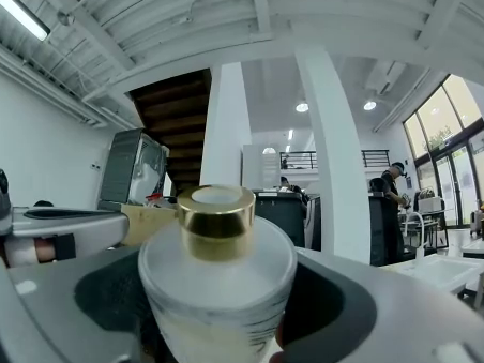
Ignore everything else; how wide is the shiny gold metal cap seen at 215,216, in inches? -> 1.1 inches
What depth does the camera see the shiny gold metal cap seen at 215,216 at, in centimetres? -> 5.4 centimetres
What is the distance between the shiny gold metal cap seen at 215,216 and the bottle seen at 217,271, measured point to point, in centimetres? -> 2.2 centimetres
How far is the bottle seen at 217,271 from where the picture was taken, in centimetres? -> 5.5 centimetres
